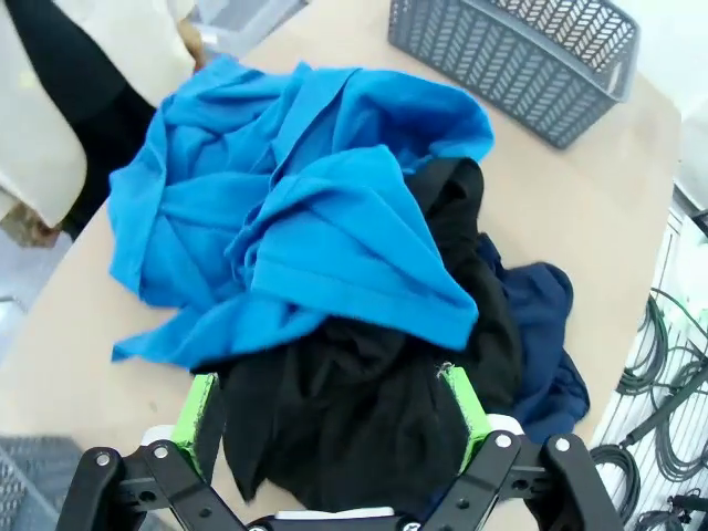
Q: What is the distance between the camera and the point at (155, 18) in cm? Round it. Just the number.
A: 44
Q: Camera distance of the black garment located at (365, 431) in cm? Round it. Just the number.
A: 26
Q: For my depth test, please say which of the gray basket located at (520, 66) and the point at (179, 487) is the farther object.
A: gray basket located at (520, 66)
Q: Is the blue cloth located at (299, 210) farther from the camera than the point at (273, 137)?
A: nope
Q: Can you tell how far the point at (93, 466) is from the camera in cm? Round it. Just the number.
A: 8
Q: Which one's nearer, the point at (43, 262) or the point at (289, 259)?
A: point at (289, 259)
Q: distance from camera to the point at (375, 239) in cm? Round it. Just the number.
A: 25
